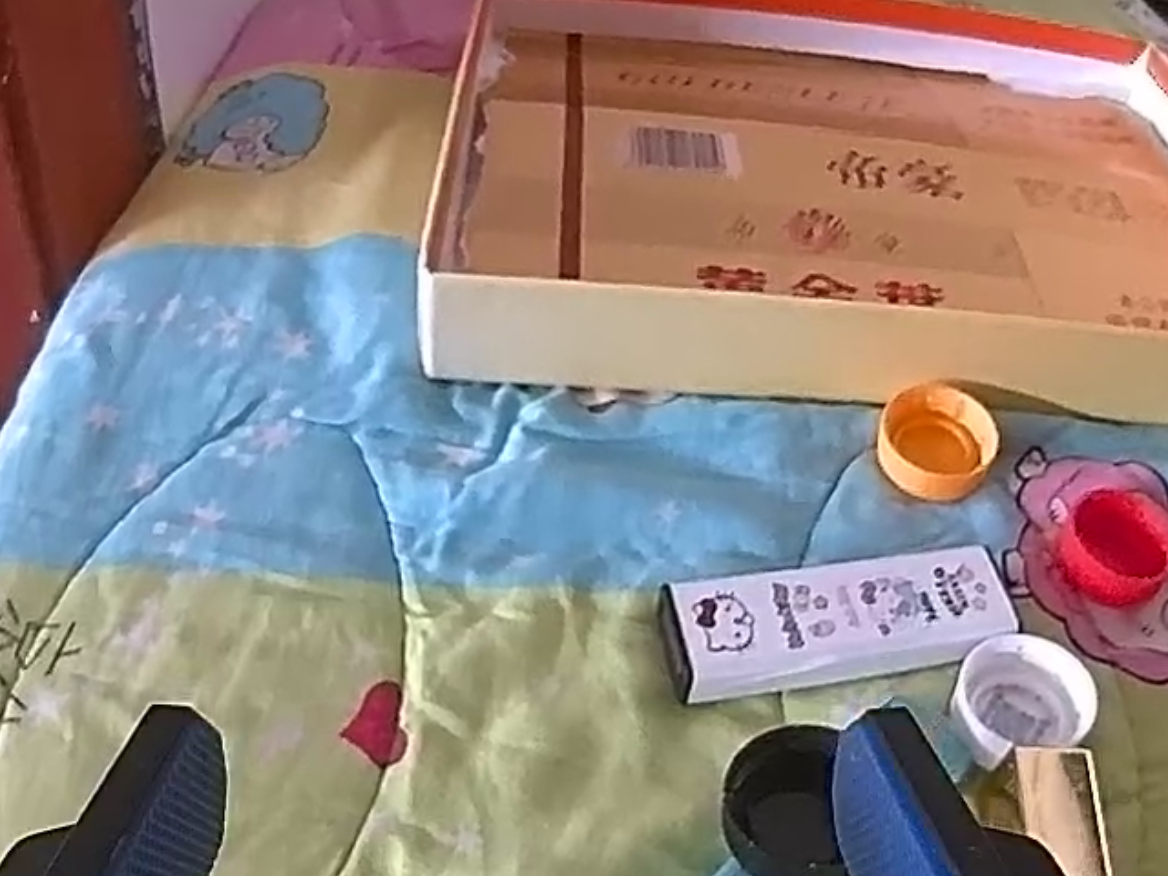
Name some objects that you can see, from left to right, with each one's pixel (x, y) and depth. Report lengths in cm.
white rectangular box: [803, 626]; 22.7 cm
orange bottle cap: [938, 444]; 27.6 cm
white bottle cap: [1011, 692]; 21.5 cm

